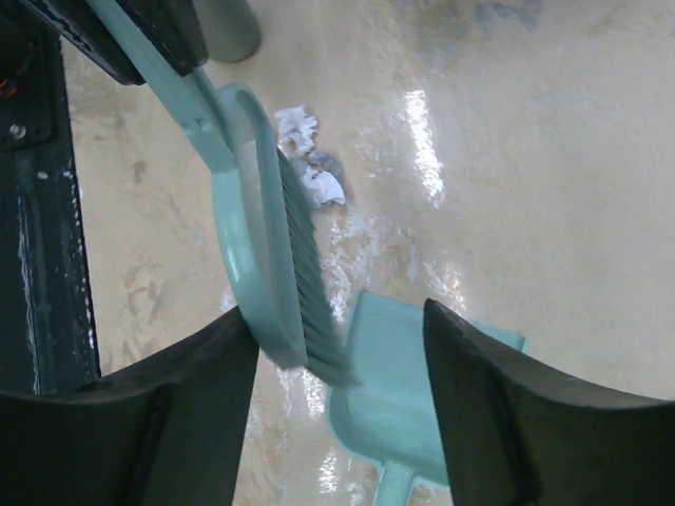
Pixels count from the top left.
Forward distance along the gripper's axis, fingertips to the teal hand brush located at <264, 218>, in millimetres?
12mm
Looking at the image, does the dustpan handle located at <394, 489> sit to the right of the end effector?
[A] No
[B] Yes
[B]
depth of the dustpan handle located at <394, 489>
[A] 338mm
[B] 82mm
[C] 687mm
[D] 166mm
[A]
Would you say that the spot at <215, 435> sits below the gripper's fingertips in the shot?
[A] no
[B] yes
[B]
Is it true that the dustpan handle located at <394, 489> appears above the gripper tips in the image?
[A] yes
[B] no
[B]
